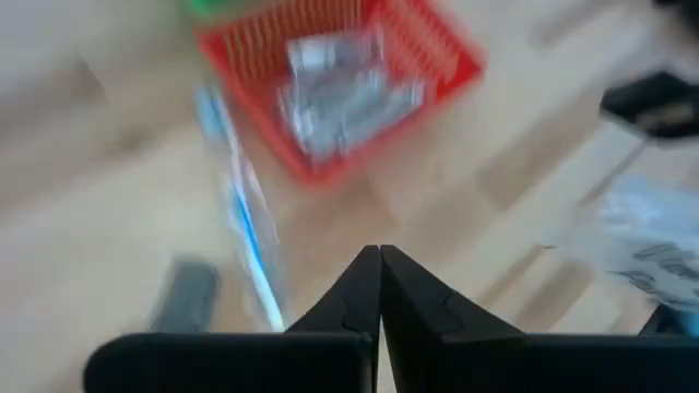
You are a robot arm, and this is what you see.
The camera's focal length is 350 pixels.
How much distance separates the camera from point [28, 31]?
224 mm
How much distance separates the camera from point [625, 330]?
280 mm
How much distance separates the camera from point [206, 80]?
245 mm
